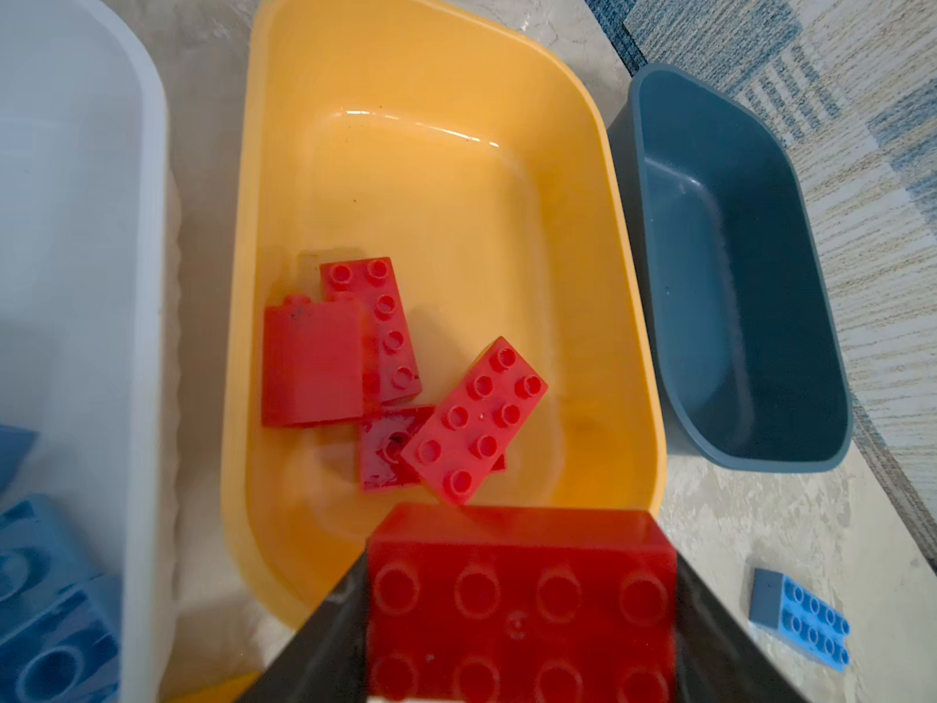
If the picture were rotated 90 degrees to the left, would the red lego at pixel x=454, y=452 sit below or above the light blue lego at pixel x=55, y=660?
Answer: above
To have a horizontal scan of the image reach the blue brick at pixel x=786, y=608 only after the light blue lego at pixel x=55, y=660, should it begin at the right or left edge?
Answer: left
To bring the white tub at pixel x=75, y=191 to the middle of the view, should the viewport pan left or right?
Answer: left
If a card slides sideways across the lens and the red lego at pixel x=454, y=452 is still visible after the blue brick at pixel x=786, y=608 is hidden, which side did the card come from, right or left?
Answer: right
If pixel size alone were used to judge real size, would that method underestimate or overestimate the blue brick at pixel x=786, y=608 relative to the red lego at pixel x=454, y=452?
Answer: underestimate
Suppose someone pokes the white tub at pixel x=75, y=191 so it slides right in the picture; does it go toward the centre or away from the centre of the frame?
Answer: toward the centre
